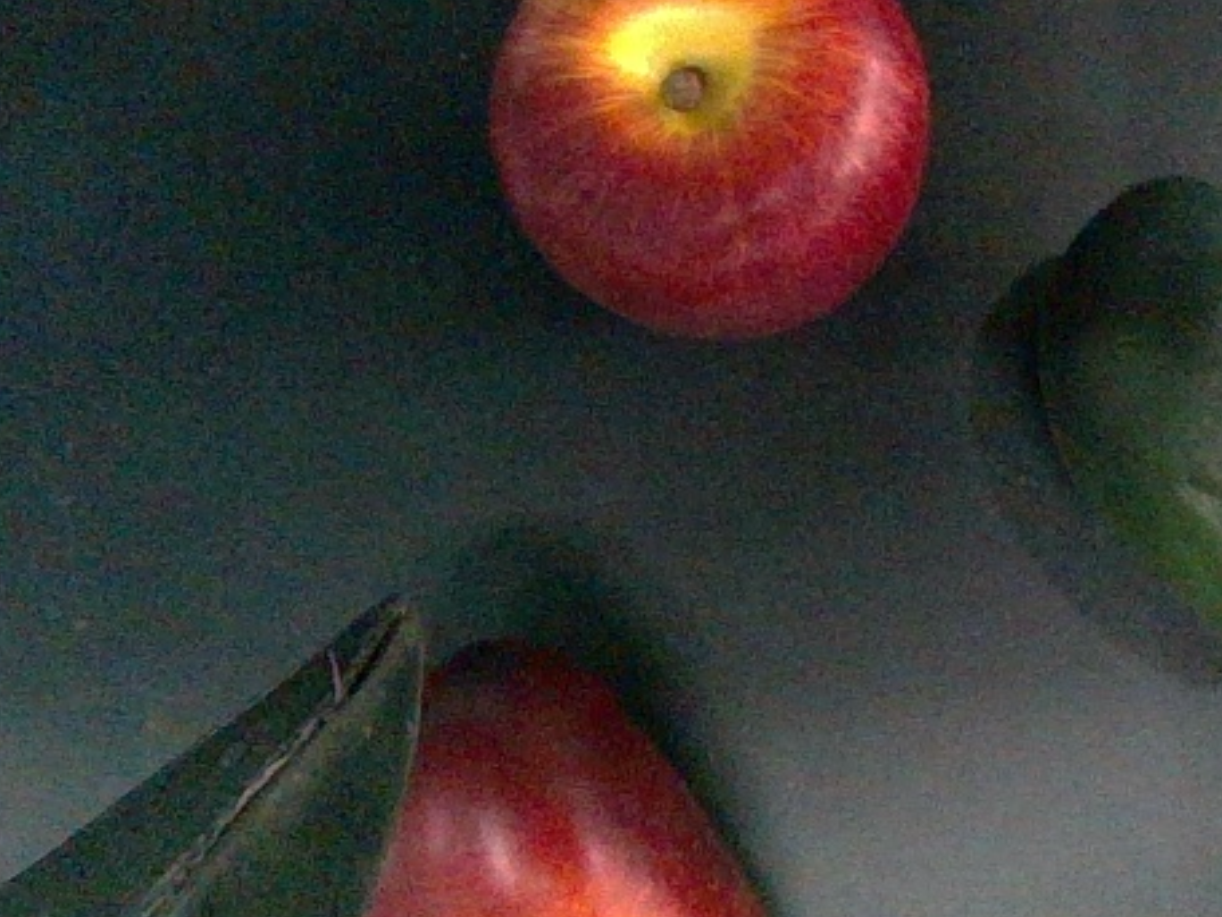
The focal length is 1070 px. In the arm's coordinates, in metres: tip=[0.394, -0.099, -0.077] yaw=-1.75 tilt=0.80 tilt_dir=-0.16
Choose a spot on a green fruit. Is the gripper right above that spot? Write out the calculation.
Green fruit: pixel (1215, 416)
Going straight down, the gripper lands at: (814, 675)
Offset right in the image: about 0.068 m
Offset up in the image: about 0.044 m
Image right, in the arm's axes = (cos(yaw), sin(yaw)) = (cos(-1.75), sin(-1.75)) = (-0.178, -0.984)
Image up, in the arm's axes = (-sin(yaw), cos(yaw)) = (0.984, -0.178)
Move = offset right * image right + offset up * image up = 0.068 * (-0.178, -0.984) + 0.044 * (0.984, -0.178) = (0.031, -0.075) m
New position = tip + move = (0.394, -0.099) + (0.031, -0.075) = (0.425, -0.174) m
Distance to move = sqrt(0.031^2 + (-0.075)^2) = 0.081 m
Lined up (within 0.02 m)? 0.081 >= 0.02, so no
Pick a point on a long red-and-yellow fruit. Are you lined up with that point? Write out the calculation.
Long red-and-yellow fruit: pixel (574, 862)
Going straight down, the gripper lands at: (814, 675)
Offset right in the image: about -0.040 m
Offset up in the image: about -0.033 m
Image right, in the arm's axes = (cos(yaw), sin(yaw)) = (cos(-1.75), sin(-1.75)) = (-0.178, -0.984)
Image up, in the arm's axes = (-sin(yaw), cos(yaw)) = (0.984, -0.178)
Move = offset right * image right + offset up * image up = -0.040 * (-0.178, -0.984) + (-0.033) * (0.984, -0.178) = (-0.025, 0.045) m
New position = tip + move = (0.394, -0.099) + (-0.025, 0.045) = (0.369, -0.054) m
Distance to move = sqrt((-0.025)^2 + 0.045^2) = 0.051 m
Lined up (within 0.02 m)? 0.051 >= 0.02, so no
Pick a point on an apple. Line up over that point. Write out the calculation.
Apple: pixel (708, 111)
Going straight down, the gripper lands at: (814, 675)
Offset right in the image: about -0.020 m
Offset up in the image: about 0.087 m
Image right, in the arm's axes = (cos(yaw), sin(yaw)) = (cos(-1.75), sin(-1.75)) = (-0.178, -0.984)
Image up, in the arm's axes = (-sin(yaw), cos(yaw)) = (0.984, -0.178)
Move = offset right * image right + offset up * image up = -0.020 * (-0.178, -0.984) + 0.087 * (0.984, -0.178) = (0.089, 0.004) m
New position = tip + move = (0.394, -0.099) + (0.089, 0.004) = (0.483, -0.095) m
Distance to move = sqrt(0.089^2 + 0.004^2) = 0.089 m
Lined up before moving (within 0.02 m)? 0.089 >= 0.02, so no
